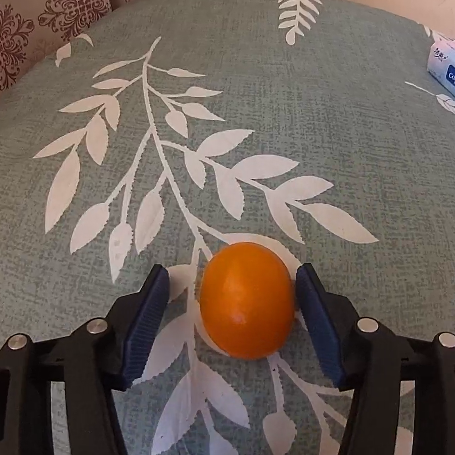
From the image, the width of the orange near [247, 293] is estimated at 3 centimetres.
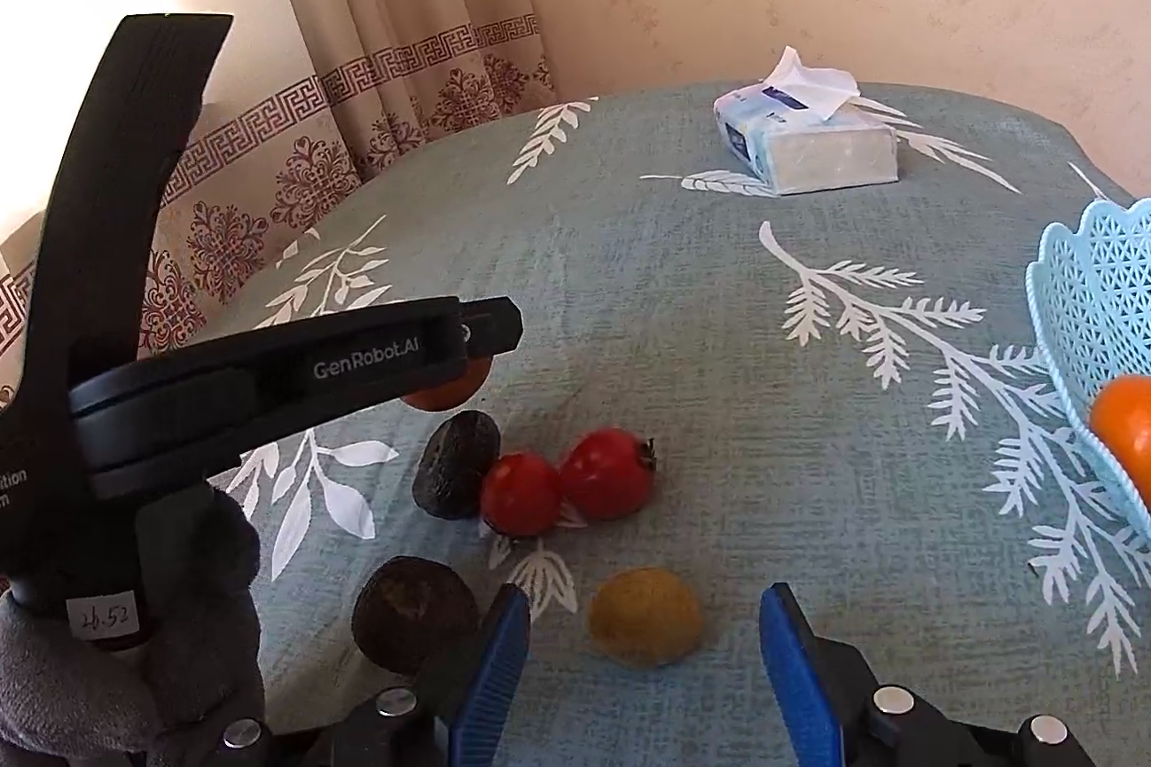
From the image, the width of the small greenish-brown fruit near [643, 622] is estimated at 3 centimetres.
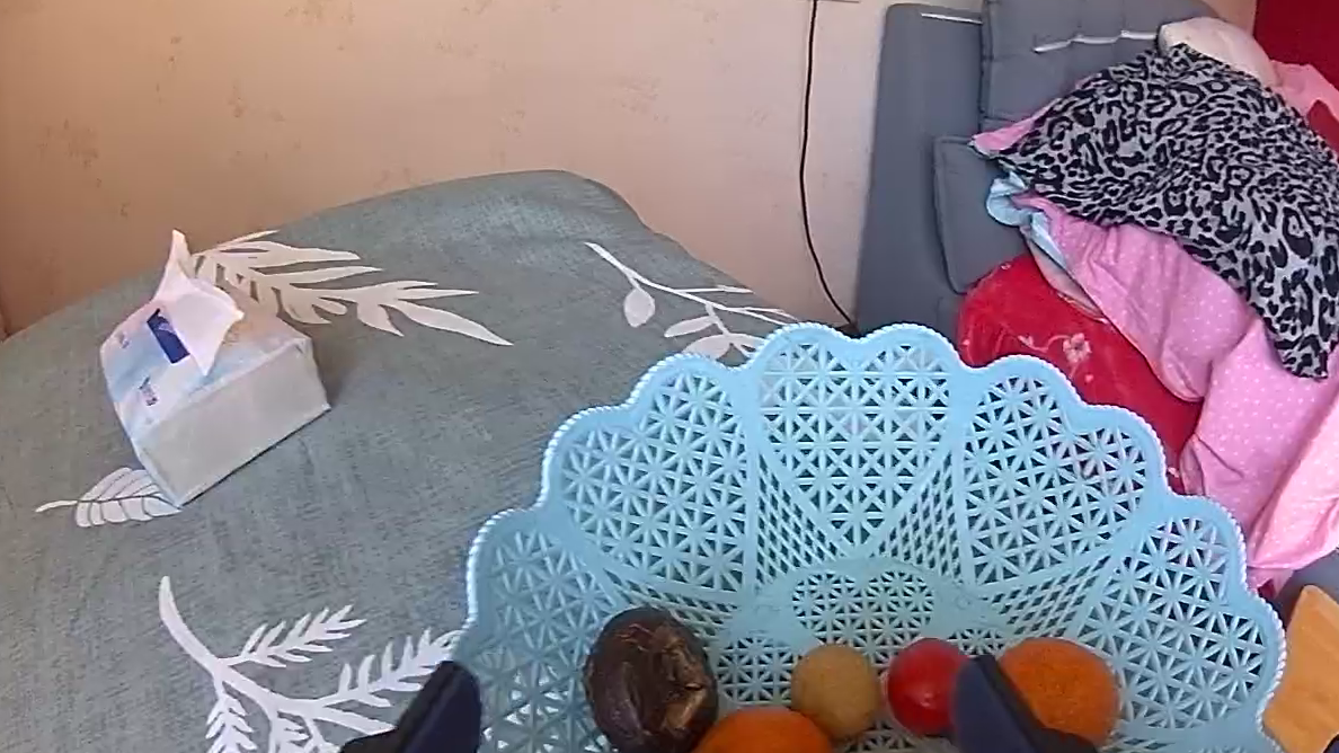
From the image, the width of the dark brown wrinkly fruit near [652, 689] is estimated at 4 centimetres.
